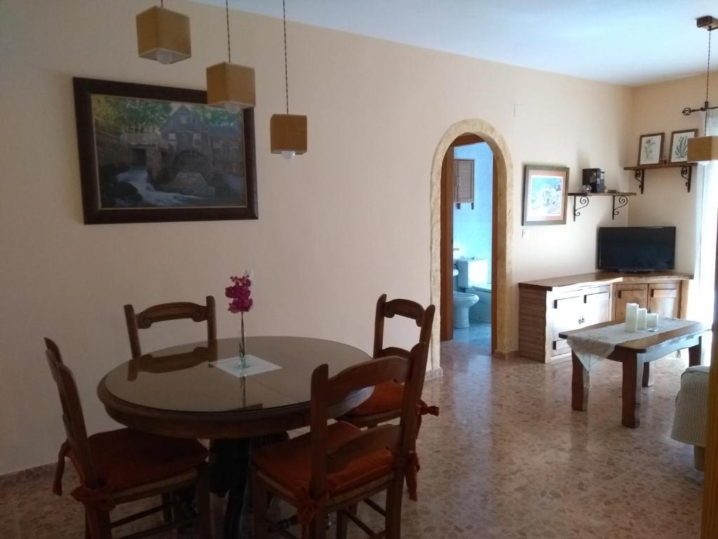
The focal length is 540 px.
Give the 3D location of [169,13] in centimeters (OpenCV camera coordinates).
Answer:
(-66, -89, 187)

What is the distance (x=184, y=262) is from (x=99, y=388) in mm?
1277

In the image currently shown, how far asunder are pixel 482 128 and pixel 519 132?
0.50m

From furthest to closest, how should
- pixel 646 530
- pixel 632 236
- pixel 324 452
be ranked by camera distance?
pixel 632 236
pixel 646 530
pixel 324 452

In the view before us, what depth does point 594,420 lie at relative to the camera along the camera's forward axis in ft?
11.7

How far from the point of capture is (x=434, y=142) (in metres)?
4.32

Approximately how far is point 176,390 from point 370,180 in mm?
2400

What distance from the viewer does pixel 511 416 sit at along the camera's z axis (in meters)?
3.66

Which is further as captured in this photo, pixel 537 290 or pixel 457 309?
pixel 457 309

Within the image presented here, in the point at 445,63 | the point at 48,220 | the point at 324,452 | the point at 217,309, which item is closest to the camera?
the point at 324,452

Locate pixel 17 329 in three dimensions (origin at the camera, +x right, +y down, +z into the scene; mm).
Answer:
(-1779, 312, 2799)

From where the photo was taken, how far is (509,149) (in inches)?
190

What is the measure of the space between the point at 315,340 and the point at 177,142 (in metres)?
1.43

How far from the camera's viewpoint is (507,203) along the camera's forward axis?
4.86m

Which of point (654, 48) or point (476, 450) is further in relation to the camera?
point (654, 48)

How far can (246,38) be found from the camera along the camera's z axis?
335 centimetres

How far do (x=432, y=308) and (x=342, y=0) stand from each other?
6.35 feet

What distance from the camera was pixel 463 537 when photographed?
7.66ft

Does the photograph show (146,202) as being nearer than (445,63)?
Yes

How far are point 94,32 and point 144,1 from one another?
1.09 feet

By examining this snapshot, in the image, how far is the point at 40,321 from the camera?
9.36 ft

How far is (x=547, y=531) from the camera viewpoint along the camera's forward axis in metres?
2.36

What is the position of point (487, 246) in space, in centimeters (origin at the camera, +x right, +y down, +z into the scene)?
(165, -29, 689)
